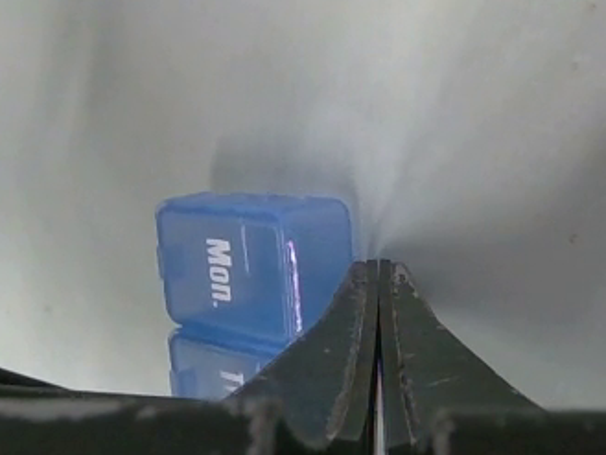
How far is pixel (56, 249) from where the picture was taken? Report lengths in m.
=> Depth: 0.225 meters.
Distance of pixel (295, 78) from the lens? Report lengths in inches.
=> Depth: 6.3 inches.
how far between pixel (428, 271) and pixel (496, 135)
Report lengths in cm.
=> Roughly 3.2 centimeters in a straight line.
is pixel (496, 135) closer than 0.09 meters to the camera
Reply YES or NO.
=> NO
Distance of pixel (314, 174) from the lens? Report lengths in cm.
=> Pixel (314, 174) sits about 16.2 centimeters away.
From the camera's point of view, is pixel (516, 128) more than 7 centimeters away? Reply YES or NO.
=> YES
